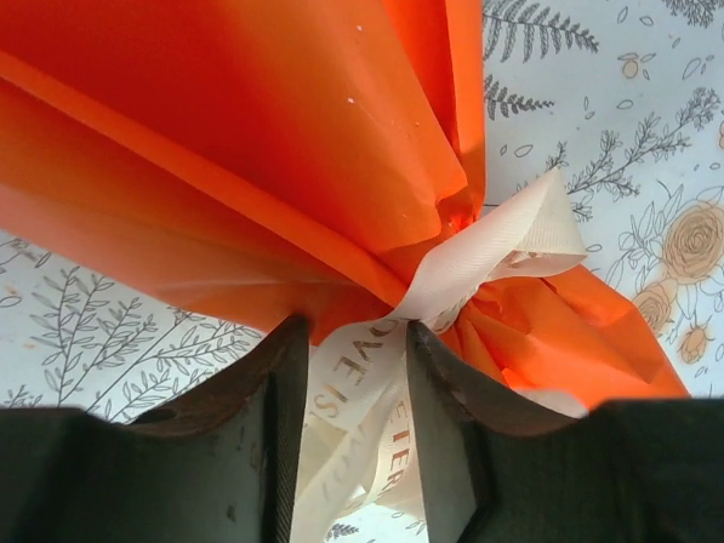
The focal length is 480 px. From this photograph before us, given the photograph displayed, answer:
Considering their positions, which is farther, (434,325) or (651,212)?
(651,212)

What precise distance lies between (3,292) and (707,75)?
29.6cm

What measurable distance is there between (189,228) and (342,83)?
0.046 m

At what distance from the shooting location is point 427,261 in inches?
4.88

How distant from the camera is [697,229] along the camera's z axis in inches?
9.12

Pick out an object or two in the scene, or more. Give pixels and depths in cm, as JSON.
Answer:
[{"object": "orange paper", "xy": [211, 123], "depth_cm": 11.2}]

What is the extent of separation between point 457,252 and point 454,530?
0.224ft

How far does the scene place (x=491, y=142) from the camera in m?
0.192

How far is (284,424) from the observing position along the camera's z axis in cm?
10.1

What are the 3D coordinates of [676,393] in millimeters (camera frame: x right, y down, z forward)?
(107, 41, 162)

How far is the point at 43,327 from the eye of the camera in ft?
0.536

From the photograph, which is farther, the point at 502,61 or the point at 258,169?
the point at 502,61

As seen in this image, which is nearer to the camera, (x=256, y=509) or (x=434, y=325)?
(x=256, y=509)

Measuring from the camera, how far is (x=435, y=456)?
8.9 centimetres

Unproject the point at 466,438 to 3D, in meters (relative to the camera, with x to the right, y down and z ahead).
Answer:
(0.014, 0.022, 0.064)

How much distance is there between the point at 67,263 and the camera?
0.161 meters

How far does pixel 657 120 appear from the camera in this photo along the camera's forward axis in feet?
0.691

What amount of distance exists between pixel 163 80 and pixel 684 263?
244 mm
